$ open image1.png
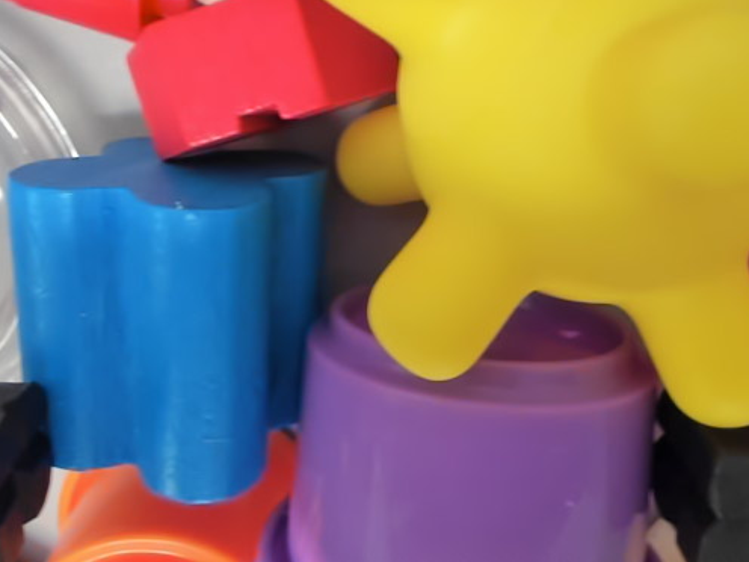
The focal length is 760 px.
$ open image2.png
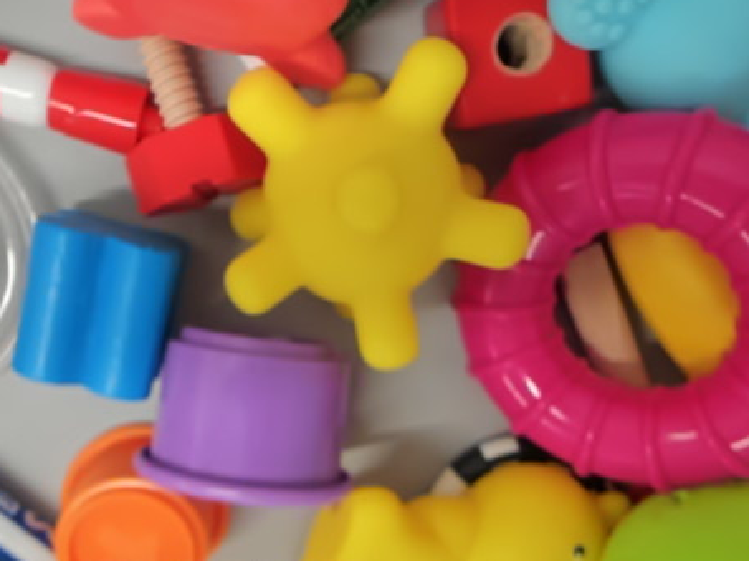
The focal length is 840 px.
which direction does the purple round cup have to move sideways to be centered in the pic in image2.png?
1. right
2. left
1.
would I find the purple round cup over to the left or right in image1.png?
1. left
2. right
2.
